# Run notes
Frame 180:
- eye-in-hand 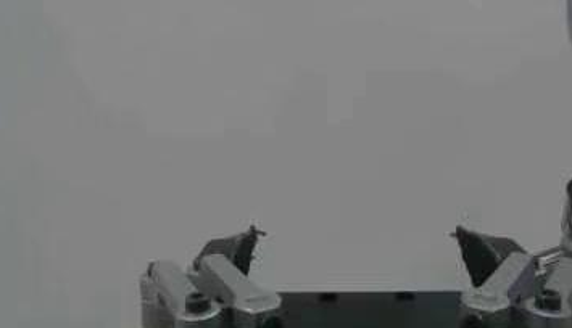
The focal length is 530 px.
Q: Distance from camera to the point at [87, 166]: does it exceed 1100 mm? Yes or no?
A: no
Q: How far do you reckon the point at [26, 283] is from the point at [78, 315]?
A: Looks like 74 mm.
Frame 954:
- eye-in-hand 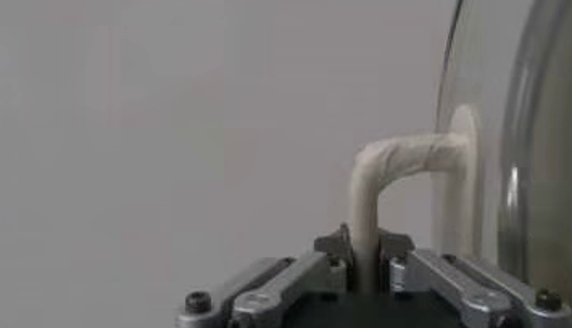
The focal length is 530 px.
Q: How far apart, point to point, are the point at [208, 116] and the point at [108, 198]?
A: Around 111 mm, point to point.
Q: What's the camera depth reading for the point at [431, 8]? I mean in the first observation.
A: 635 mm or so.
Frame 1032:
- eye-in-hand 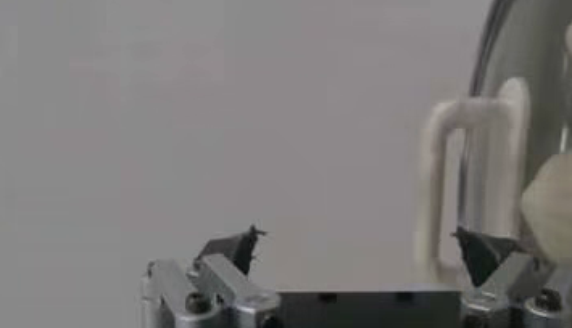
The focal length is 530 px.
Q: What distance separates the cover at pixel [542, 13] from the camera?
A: 300 mm, roughly.
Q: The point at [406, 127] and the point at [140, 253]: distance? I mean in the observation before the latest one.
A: 257 mm
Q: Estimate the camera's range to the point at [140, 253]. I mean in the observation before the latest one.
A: It's roughly 478 mm from the lens.
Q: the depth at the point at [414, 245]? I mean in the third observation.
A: Somewhere near 533 mm.
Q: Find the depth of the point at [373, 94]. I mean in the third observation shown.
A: Roughly 524 mm.
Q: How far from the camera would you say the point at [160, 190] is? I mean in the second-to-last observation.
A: The depth is 475 mm.
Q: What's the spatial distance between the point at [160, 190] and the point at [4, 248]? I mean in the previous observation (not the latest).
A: ~140 mm
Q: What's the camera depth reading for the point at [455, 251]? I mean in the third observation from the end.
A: The depth is 646 mm.
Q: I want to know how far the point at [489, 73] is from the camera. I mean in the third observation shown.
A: Somewhere near 335 mm.
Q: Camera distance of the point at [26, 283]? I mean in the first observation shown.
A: It's roughly 682 mm from the lens.
